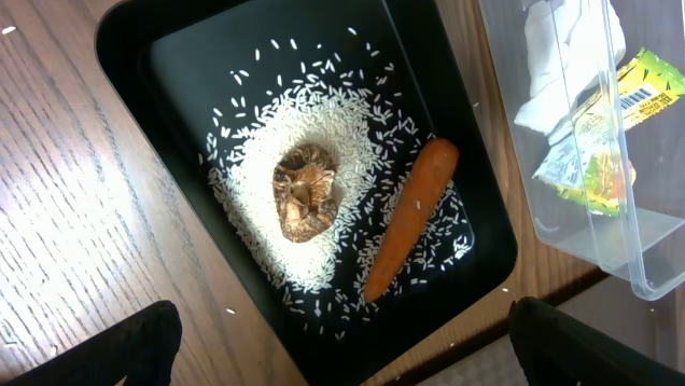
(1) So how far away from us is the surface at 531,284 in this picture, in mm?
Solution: 341
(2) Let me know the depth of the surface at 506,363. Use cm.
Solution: 34.3
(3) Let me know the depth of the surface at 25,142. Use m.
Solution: 0.200
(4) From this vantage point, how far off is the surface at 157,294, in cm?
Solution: 23.7
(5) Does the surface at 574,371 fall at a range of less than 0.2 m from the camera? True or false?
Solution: True.
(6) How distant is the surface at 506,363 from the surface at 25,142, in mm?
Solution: 423
